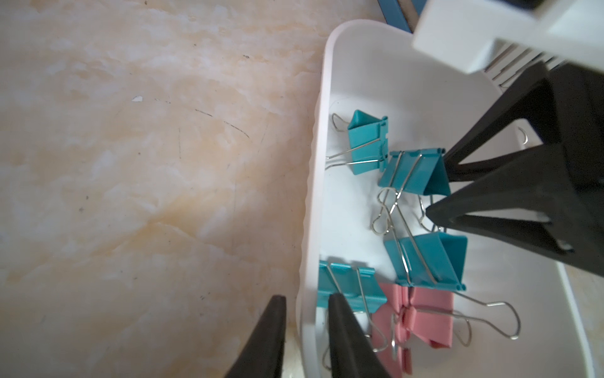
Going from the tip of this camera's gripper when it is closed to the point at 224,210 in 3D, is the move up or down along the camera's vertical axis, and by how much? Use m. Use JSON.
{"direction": "up", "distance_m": 0.034}

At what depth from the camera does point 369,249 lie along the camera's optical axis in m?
0.17

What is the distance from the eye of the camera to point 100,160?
0.469 ft

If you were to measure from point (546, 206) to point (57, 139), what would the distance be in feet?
0.89

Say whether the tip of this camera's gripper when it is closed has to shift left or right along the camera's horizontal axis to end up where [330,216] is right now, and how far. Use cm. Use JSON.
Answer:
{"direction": "right", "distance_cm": 2.2}

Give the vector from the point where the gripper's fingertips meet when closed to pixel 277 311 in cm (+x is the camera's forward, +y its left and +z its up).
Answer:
(-1.4, 1.0, 0.6)

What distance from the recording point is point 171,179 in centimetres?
15.1

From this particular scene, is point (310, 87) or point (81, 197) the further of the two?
point (310, 87)

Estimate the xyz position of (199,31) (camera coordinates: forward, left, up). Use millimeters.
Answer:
(202, 99, 139)

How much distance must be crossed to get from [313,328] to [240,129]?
146mm

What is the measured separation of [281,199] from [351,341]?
11.1 centimetres

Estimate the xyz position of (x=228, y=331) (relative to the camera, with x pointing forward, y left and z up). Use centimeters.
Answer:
(13.0, 4.6, -8.4)

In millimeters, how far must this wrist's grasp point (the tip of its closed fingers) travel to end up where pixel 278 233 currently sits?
67

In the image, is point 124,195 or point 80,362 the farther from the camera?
point 124,195

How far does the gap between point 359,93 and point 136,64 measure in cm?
19.8

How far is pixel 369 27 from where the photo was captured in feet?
0.54

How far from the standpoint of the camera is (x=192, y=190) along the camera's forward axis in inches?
5.98

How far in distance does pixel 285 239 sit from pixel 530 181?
0.441ft

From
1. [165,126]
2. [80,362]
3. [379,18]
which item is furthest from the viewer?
[379,18]

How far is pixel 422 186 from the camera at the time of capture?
5.90 inches

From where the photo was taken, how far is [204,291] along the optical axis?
134mm

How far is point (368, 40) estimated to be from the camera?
0.564 feet

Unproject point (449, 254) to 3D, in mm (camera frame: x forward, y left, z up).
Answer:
(134, -92, -40)

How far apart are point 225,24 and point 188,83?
0.08 metres

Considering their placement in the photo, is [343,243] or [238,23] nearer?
[343,243]

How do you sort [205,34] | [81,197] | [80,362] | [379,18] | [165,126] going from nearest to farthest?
[80,362] < [81,197] < [165,126] < [205,34] < [379,18]

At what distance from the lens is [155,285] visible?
12.8 centimetres
